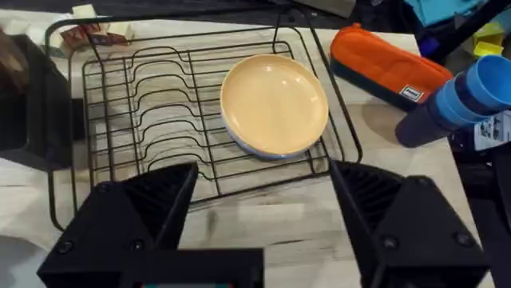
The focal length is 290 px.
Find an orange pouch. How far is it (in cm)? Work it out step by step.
Position in the image: (387, 64)
Edge pixels: (374, 95), (398, 47)
Size in the image = √((398 − 374)² + (95 − 47)²) = 54 px
True size ≈ 10.3 cm
Distance from the camera = focal length × true size ÷ size in the image = 290 × 10.3 ÷ 54 = 55.3 cm
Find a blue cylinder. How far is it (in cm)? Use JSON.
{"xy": [459, 99], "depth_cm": 39.9}
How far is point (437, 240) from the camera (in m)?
0.114
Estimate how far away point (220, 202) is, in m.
0.453
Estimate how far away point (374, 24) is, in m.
1.857
